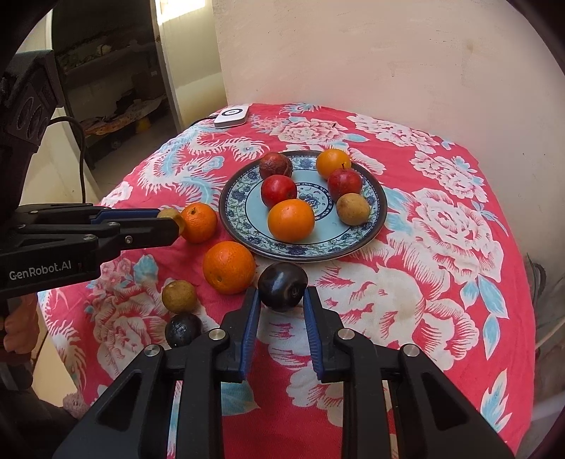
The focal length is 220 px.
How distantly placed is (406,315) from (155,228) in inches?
6.83

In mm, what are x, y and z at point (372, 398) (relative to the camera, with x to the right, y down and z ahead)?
(25, 45, 45)

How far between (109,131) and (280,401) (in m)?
3.00

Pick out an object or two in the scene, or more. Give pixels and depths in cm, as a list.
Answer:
- bigger orange (229, 266): 12.6 cm
- smaller orange (198, 222): 16.1 cm
- plate (374, 226): 15.9 cm
- dark plum (283, 286): 11.0 cm
- dark fruit (184, 329): 11.1 cm
- brown fruit (179, 296): 12.5 cm

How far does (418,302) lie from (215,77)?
1.87 metres

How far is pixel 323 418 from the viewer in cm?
8.8

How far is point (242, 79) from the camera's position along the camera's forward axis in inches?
15.50

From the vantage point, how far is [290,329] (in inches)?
4.95

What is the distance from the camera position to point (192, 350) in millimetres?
66

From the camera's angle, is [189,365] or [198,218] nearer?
[189,365]

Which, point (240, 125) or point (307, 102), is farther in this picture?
point (307, 102)

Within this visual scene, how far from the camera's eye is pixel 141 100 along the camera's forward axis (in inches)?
85.25

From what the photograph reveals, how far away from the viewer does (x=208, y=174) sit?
9.71 inches

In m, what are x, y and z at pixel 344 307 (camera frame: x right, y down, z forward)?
(0.040, 0.045, 0.133)

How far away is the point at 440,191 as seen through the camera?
0.21 meters

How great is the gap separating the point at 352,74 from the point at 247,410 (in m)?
0.49

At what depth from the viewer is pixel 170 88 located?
105.9 centimetres

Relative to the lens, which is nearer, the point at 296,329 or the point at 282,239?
the point at 296,329
